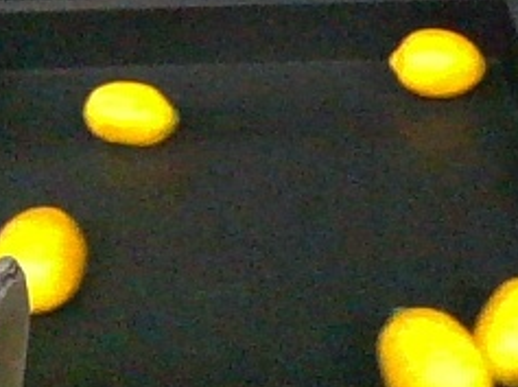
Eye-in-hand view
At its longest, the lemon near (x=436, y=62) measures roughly 9.7 cm.
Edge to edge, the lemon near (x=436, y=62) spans 6.9 cm.
